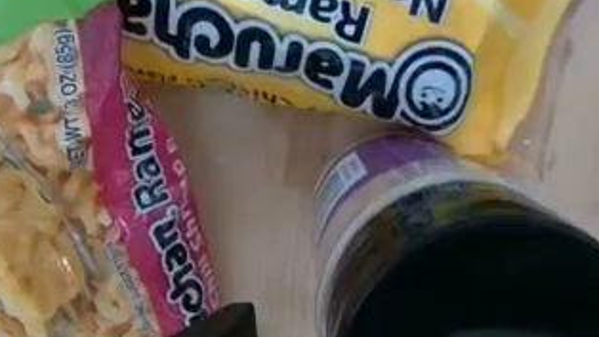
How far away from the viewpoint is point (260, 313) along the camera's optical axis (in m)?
0.199

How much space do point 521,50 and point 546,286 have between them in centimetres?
9.7

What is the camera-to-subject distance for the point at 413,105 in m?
0.158

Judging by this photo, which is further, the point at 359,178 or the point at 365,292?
the point at 359,178

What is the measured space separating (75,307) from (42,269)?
0.012 m

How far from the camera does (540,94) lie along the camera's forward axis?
189 mm

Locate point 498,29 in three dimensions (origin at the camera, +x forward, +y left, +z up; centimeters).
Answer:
(15.4, -5.1, 3.5)

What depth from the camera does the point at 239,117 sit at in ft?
0.621

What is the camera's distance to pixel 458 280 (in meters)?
0.083

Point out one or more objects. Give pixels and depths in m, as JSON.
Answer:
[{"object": "dark lid", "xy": [474, 330], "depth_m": 0.083}]

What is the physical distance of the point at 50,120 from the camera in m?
0.146

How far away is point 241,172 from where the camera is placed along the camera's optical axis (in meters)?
0.192

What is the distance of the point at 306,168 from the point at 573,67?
0.090 meters

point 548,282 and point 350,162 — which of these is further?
point 350,162

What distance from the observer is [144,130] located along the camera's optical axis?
15.8 centimetres

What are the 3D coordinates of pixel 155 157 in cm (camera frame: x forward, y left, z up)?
(16.0, 3.5, 0.3)

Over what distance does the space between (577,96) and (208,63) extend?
0.114m
